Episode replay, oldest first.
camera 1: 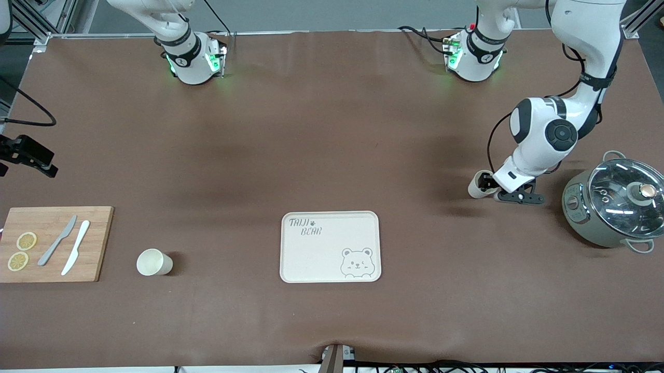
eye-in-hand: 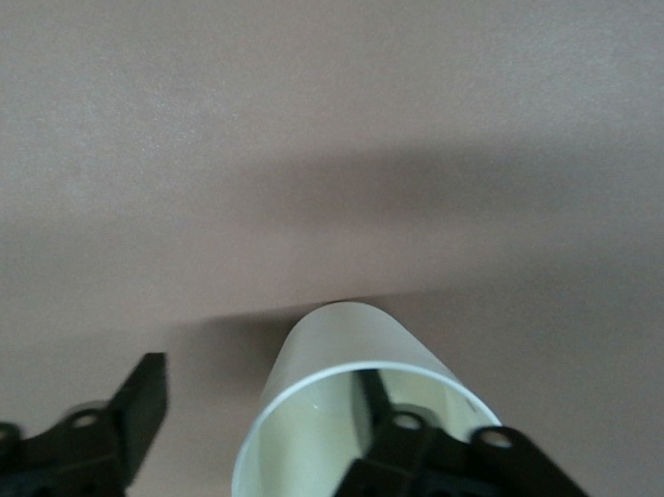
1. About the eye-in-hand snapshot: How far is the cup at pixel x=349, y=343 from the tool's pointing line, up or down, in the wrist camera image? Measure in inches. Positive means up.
1
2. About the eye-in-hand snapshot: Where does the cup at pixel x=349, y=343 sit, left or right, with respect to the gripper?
right
